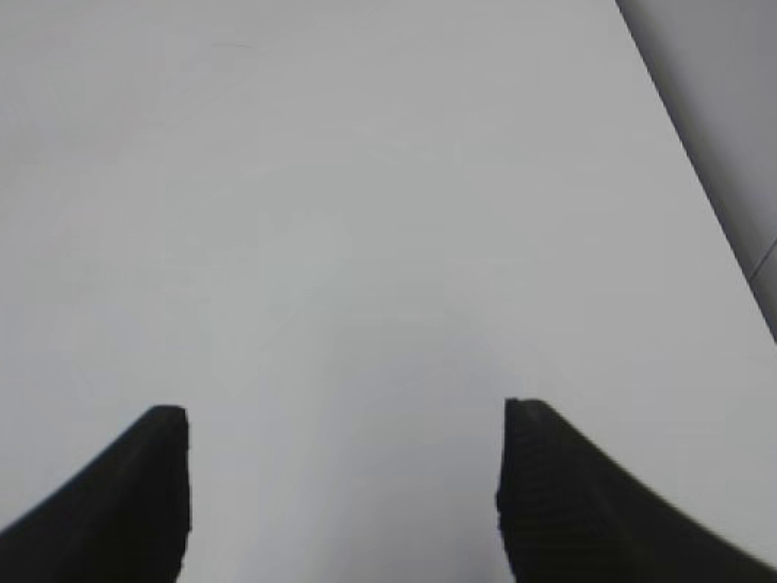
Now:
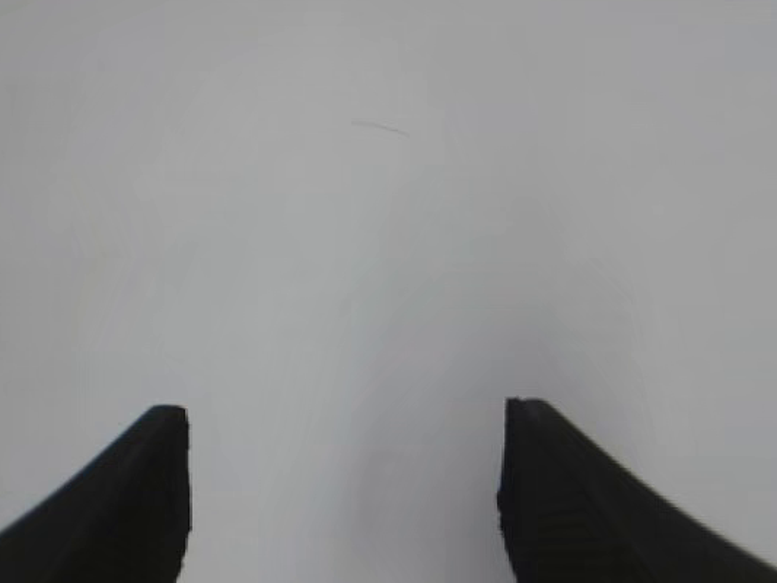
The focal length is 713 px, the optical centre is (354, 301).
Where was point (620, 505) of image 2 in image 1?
on the gripper
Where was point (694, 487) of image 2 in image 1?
[484, 219]
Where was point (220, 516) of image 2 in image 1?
[145, 275]
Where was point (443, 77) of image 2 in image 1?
[288, 12]
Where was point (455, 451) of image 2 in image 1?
[317, 219]
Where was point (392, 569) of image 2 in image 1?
[277, 289]
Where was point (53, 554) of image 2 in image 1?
on the gripper
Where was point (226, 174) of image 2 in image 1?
[129, 78]
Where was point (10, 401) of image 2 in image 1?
out of view
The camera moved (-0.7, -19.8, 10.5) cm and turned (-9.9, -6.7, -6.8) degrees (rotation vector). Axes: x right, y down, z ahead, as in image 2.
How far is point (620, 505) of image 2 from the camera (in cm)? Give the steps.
In image 1: it moves with the camera, so can't triangulate
Depth by eye ≈ 8.5 cm
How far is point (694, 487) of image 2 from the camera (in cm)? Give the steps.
In image 1: (484, 219)
Lens distortion: small
Corrected for the turn = (484, 219) rotated by (9.9, 6.7, 6.8) degrees = (596, 108)
Parallax in y = 108 - 487 = -379 px
Pixels from centre = 108 - 301 = -193 px
Depth = (focal length * move down - pixels from centre * move ahead) / parallax = (713 * (-19.8) - (-193) * 10.5) / (-379) = (-14117.4 - (-2026.5)) / (-379) = -12090.9 / (-379) = 31.9 cm
